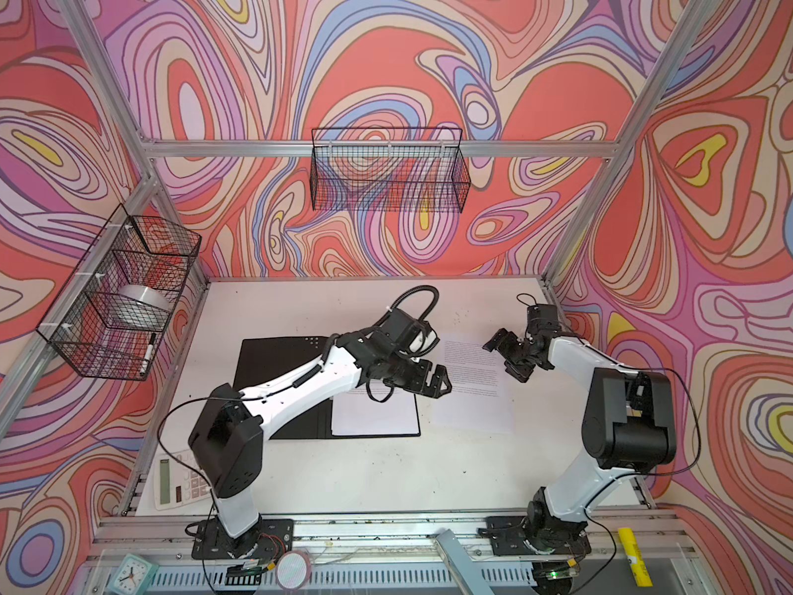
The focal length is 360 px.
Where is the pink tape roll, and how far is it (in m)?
(290, 564), 0.674 m
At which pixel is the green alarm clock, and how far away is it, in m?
(139, 572), 0.690 m
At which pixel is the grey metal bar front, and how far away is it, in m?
(450, 544), 0.712 m
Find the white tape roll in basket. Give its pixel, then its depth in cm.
(146, 295), 73.9 cm
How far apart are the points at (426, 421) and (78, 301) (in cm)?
78.6
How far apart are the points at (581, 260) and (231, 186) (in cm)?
106.4
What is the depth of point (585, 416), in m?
0.541
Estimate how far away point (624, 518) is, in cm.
79.4
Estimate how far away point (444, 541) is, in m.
0.714
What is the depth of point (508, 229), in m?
1.151
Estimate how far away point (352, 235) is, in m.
1.159
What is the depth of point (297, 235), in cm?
115.4
